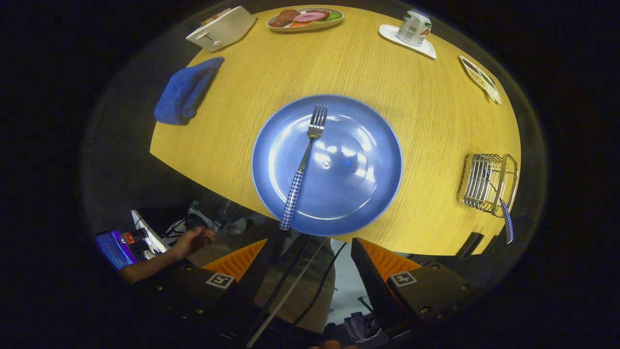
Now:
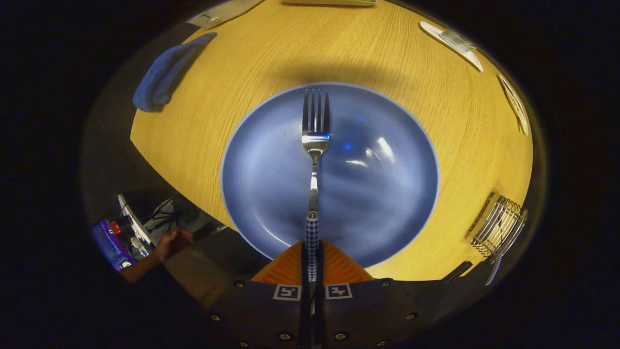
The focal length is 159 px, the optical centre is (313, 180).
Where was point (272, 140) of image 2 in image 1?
[284, 132]
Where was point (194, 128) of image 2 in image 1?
[221, 134]
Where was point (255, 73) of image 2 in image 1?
[265, 93]
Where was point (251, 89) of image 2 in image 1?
[264, 103]
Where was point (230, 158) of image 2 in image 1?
[256, 146]
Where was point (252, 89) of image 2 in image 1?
[265, 103]
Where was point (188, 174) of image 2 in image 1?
[215, 170]
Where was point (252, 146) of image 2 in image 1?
[271, 137]
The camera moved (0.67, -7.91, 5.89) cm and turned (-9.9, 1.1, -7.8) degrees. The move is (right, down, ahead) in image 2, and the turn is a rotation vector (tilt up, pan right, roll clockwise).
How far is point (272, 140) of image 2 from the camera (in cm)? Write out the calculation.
Same point in image 1: (284, 132)
Lens distortion: too large to triangulate
Depth: about 14.3 cm
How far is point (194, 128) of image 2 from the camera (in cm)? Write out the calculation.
Same point in image 1: (221, 134)
Lens distortion: too large to triangulate
Depth: about 16.3 cm
